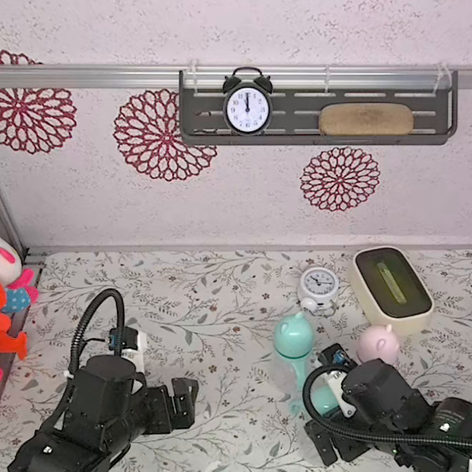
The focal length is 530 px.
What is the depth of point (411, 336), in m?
1.080
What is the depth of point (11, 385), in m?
1.014
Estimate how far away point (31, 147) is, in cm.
107.3
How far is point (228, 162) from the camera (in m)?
1.113
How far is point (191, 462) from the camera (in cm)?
91.6
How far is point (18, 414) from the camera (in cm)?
97.8
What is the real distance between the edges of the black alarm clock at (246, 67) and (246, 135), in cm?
11.8
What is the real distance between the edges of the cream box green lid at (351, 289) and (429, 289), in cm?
15.4
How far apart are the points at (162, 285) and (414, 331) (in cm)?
54.4
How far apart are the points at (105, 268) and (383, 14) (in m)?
0.754
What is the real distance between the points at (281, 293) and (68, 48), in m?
0.616
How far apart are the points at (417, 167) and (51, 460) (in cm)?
92.1
